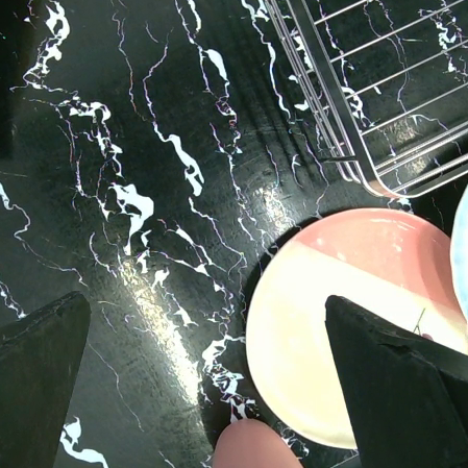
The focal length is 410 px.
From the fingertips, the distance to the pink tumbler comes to 181 mm.
